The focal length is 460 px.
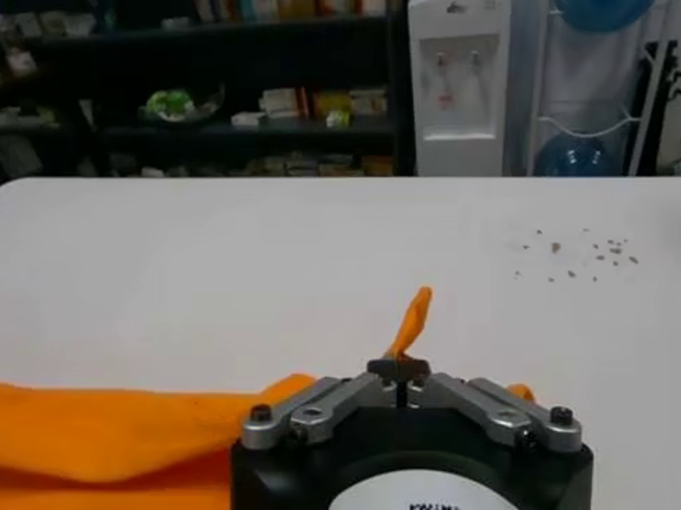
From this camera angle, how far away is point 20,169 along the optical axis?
269.4cm

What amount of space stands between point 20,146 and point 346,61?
194.9cm

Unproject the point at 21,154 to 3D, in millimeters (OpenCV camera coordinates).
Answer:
(-1768, -559, 2650)

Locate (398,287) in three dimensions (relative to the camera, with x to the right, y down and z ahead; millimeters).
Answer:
(57, 31, 432)

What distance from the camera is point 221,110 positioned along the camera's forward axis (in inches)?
81.33

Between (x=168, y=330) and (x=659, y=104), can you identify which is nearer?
(x=168, y=330)

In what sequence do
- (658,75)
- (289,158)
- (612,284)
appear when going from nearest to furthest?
(612,284), (658,75), (289,158)

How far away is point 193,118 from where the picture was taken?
1898 millimetres

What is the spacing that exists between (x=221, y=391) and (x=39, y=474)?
0.124 m

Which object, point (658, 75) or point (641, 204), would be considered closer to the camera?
point (641, 204)

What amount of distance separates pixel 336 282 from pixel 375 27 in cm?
157.3

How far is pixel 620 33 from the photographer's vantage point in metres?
1.520

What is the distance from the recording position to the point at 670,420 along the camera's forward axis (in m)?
0.280

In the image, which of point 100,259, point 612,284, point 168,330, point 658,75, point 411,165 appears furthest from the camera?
point 411,165

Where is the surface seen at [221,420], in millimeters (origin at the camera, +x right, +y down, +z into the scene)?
(-81, 113, 316)

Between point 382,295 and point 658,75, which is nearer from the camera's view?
point 382,295

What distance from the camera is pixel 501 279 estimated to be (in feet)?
1.377

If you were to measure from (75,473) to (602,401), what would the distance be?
354 millimetres

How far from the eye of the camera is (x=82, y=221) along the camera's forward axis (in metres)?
0.653

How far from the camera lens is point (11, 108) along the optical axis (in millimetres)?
2437

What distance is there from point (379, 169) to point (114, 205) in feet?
4.667

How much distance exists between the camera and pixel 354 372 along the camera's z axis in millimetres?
359

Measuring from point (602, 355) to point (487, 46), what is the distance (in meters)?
1.262
